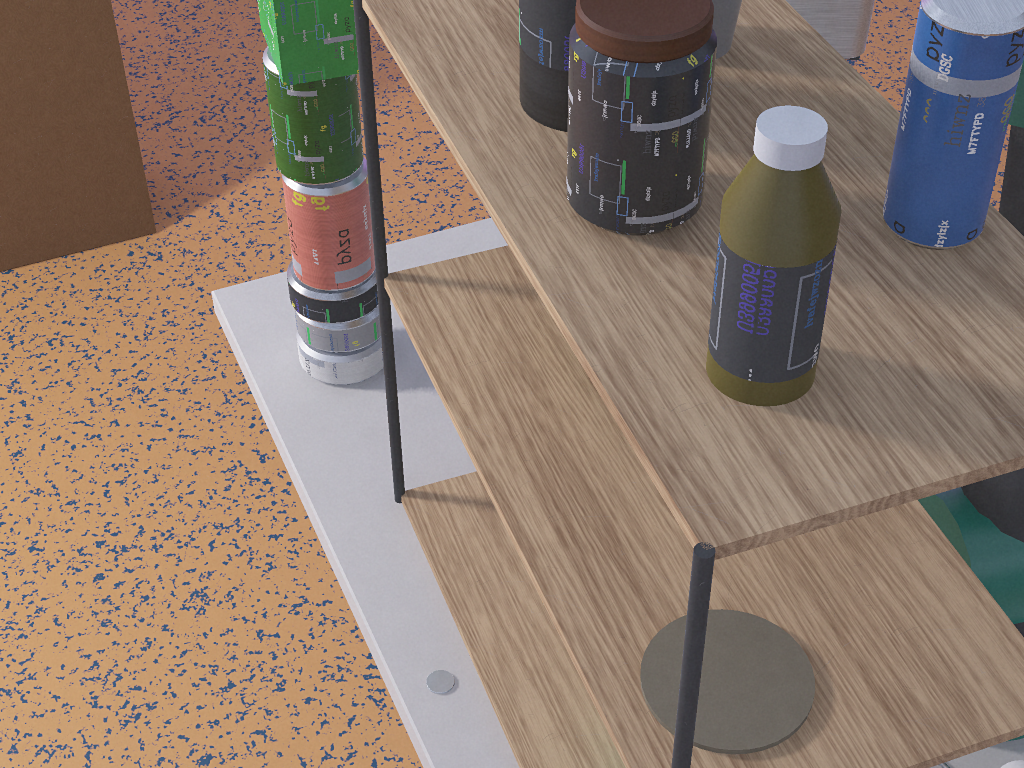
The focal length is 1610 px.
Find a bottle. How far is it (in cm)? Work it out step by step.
Location: (774, 263)
Endpoints: (717, 248), (832, 262)
Size in the image = sqrt((832 - 717)**2 + (262 - 248)**2) = 116 px
True size ~ 5.1 cm
Distance = focal length * true size / size in the image = 1610 * 5.1 / 116 = 70.8 cm
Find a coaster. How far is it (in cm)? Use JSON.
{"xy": [735, 683], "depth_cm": 92.2}
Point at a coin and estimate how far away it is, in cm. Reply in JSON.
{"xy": [440, 682], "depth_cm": 122.9}
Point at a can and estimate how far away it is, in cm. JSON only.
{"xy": [314, 127], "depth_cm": 130.1}
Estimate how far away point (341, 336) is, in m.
1.443
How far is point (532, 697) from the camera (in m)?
1.209
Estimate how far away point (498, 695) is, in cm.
121.1
